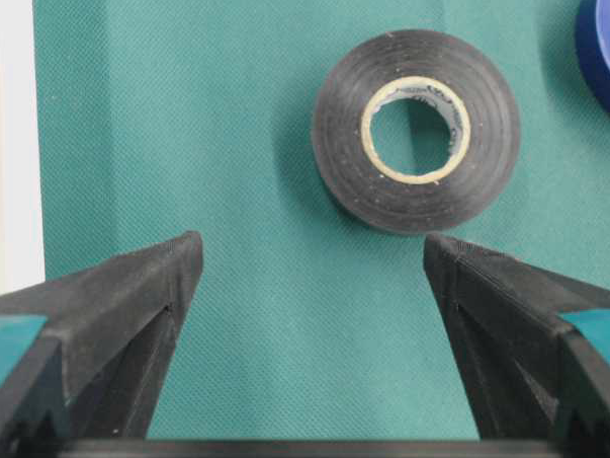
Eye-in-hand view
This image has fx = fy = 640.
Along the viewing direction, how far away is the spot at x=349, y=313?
From the viewpoint of this photo, the spot at x=349, y=313 is 22.7 cm away.

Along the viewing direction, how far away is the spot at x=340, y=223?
From the viewpoint of this photo, the spot at x=340, y=223 is 22.9 cm away.

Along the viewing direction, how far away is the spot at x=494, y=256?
From the viewpoint of this photo, the spot at x=494, y=256 is 13.7 cm away.

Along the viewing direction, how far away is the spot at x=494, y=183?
From the viewpoint of this photo, the spot at x=494, y=183 is 21.3 cm away.

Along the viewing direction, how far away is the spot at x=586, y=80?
From the viewpoint of this photo, the spot at x=586, y=80 is 23.3 cm away.

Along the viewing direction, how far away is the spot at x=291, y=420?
From the viewpoint of this photo, the spot at x=291, y=420 is 22.4 cm away.

